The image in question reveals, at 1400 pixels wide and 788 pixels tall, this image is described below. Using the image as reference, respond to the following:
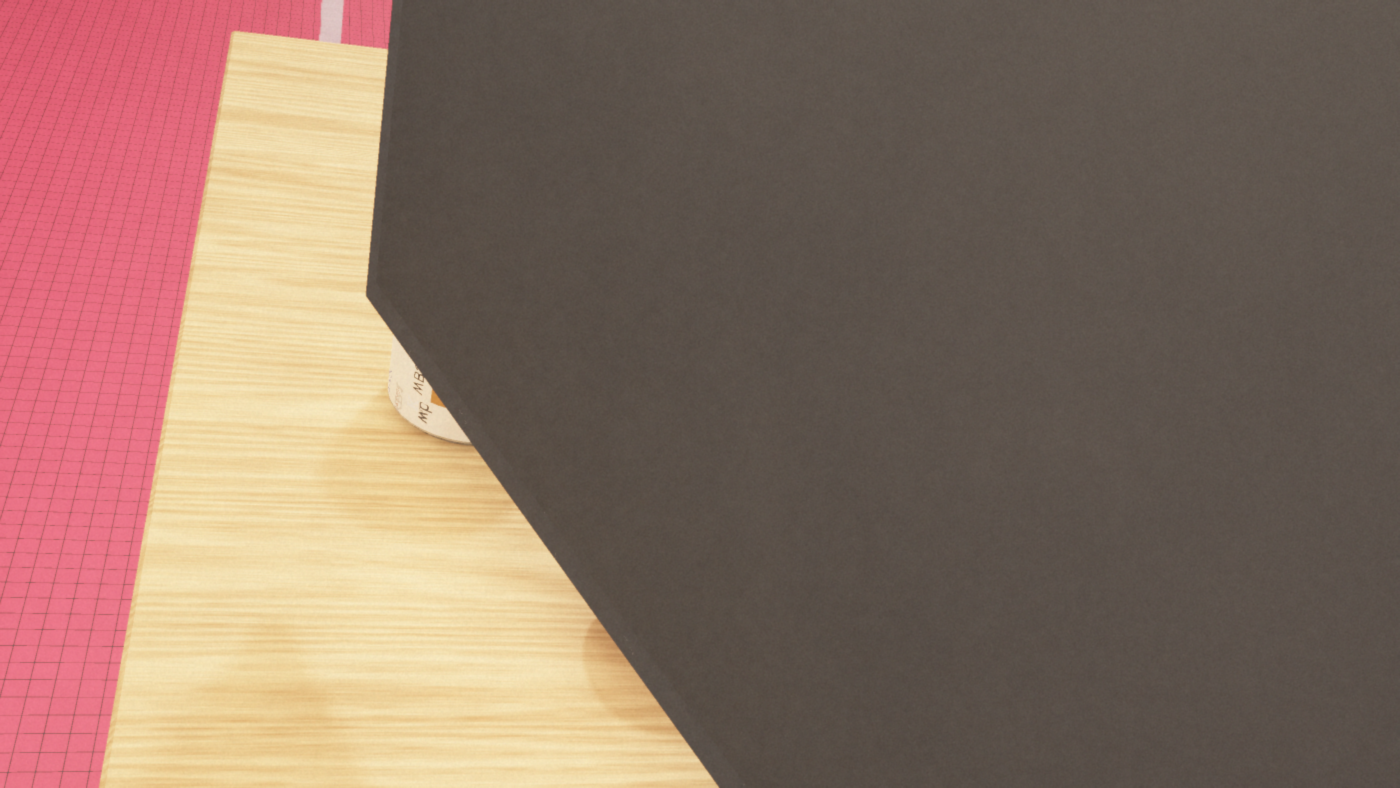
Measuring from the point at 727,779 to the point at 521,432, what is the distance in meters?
0.124

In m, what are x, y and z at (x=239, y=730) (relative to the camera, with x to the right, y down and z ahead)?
(-0.152, 0.111, 0.479)

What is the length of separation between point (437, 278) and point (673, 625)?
0.155 m

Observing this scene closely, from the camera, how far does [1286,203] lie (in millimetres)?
208

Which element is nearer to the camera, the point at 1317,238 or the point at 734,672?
the point at 1317,238

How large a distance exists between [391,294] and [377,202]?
32 mm

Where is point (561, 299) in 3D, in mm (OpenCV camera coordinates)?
(-38, -26, 397)

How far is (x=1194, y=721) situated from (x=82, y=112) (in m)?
2.723

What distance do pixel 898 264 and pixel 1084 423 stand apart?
0.172 ft

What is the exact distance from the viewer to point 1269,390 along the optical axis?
0.706 feet

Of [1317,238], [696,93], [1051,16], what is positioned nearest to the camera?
[1317,238]

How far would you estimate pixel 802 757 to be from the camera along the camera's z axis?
33.3cm

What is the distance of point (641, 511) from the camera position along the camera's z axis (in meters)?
0.378

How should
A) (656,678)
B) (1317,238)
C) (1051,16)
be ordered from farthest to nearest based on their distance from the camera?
(656,678) > (1051,16) > (1317,238)

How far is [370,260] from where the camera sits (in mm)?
514

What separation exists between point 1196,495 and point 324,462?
44.0 cm

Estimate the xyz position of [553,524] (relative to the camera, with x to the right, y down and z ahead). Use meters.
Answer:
(-0.043, 0.038, 0.424)

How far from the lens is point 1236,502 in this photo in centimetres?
22.3

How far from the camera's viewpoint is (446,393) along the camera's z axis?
18.70 inches

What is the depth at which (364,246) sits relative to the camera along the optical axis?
2.466 feet

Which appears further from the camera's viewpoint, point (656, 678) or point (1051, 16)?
point (656, 678)

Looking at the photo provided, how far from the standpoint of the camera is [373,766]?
47.8 cm

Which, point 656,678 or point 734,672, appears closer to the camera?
point 734,672
